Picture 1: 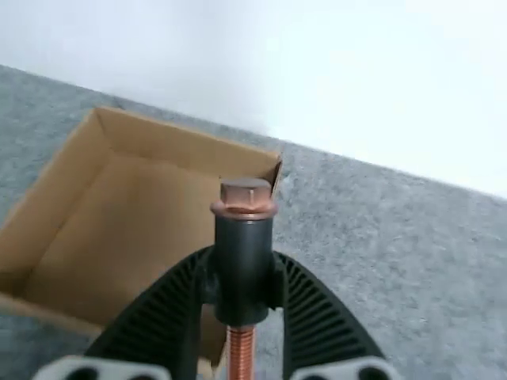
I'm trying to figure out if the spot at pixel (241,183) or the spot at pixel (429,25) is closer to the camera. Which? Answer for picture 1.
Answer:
The spot at pixel (241,183).
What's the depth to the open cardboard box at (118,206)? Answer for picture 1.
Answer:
Approximately 12 inches.
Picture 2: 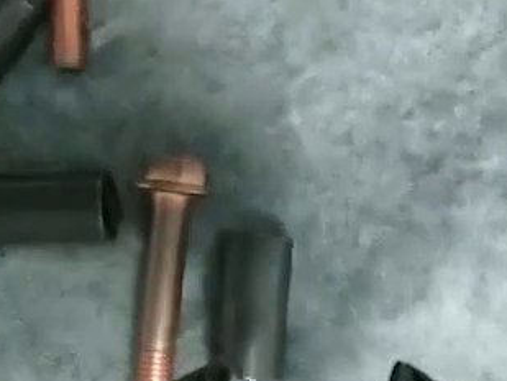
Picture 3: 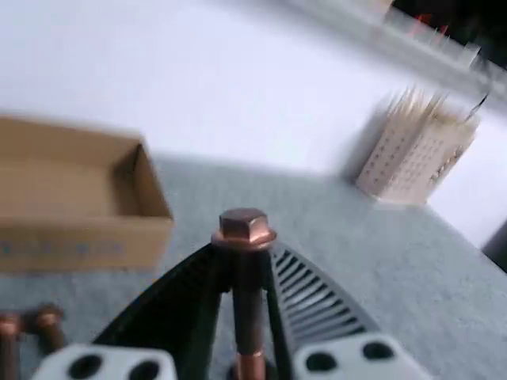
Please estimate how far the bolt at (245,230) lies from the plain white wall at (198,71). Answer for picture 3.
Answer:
Approximately 14 inches.
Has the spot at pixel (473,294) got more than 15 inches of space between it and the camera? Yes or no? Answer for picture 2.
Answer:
No.
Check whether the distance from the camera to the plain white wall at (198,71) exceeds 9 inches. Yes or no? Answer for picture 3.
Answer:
Yes.
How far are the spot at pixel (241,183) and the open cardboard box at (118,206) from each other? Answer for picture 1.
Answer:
Approximately 9 inches.
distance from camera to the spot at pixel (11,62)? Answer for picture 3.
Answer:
Approximately 14 inches.
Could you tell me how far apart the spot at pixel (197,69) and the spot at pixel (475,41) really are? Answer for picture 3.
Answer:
Approximately 23 inches.
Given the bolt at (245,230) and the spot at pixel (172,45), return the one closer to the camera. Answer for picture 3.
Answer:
The bolt at (245,230).
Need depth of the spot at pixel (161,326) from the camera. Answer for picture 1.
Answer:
Approximately 3 inches.
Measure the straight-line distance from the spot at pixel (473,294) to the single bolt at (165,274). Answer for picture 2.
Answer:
Approximately 3 inches.
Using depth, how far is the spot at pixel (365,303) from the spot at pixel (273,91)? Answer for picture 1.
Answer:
Approximately 7 inches.
